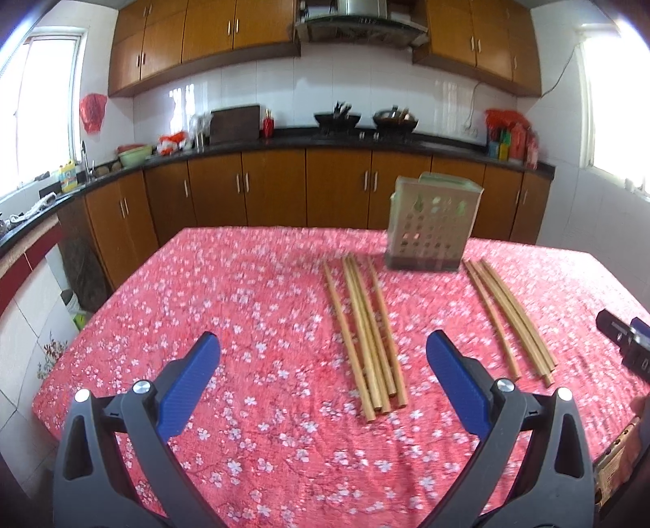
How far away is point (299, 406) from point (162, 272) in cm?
32.3

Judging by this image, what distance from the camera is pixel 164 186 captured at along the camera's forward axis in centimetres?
136.5

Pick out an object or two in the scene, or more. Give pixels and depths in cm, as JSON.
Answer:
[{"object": "table", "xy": [244, 284], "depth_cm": 33.9}, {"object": "perforated beige utensil holder", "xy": [433, 226], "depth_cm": 33.4}]

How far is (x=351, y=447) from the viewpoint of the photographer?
0.504 ft

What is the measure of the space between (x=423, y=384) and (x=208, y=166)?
154.1cm

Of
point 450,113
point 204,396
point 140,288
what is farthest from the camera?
point 450,113

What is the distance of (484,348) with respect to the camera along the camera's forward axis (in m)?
0.231

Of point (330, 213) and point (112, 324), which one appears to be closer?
point (112, 324)

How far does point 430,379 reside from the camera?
206 mm

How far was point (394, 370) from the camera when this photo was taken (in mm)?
215

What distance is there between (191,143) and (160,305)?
1918mm

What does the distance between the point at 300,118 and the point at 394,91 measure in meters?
0.772

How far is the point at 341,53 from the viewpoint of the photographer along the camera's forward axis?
139.2 cm

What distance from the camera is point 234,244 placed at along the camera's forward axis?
0.445 metres

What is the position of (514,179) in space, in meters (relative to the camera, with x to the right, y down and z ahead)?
(1.340, -0.608, 1.309)

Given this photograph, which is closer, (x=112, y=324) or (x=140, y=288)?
(x=112, y=324)

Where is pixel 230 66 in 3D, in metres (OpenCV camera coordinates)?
(-0.742, -1.582, 1.417)

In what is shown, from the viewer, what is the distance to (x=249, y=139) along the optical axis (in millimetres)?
1662
